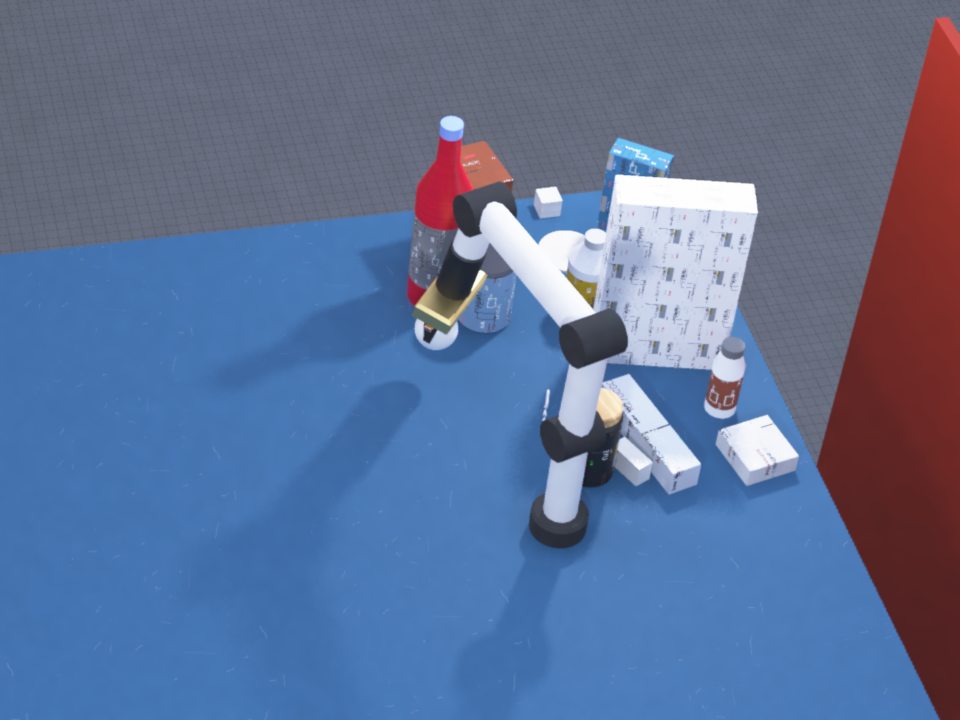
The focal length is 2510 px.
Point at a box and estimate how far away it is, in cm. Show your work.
Pixel: (675, 267)
Endpoints: (602, 260), (741, 283)
Apparent size = √((741 − 602)² + (283 − 260)²) = 141 px
Real size ≈ 18.8 cm
Distance from the camera = focal length × real size ÷ apparent size = 2510 × 18.8 ÷ 141 = 334.7 cm
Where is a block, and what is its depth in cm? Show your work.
Pixel: (632, 462)
Endpoints: (617, 450), (648, 478)
Apparent size = √((648 − 617)² + (478 − 450)²) = 42 px
Real size ≈ 5.4 cm
Distance from the camera = focal length × real size ÷ apparent size = 2510 × 5.4 ÷ 42 = 322.7 cm
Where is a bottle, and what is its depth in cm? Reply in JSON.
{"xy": [436, 210], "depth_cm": 331.0}
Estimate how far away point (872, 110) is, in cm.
530.8
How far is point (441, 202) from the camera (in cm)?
330.4
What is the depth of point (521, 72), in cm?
529.2
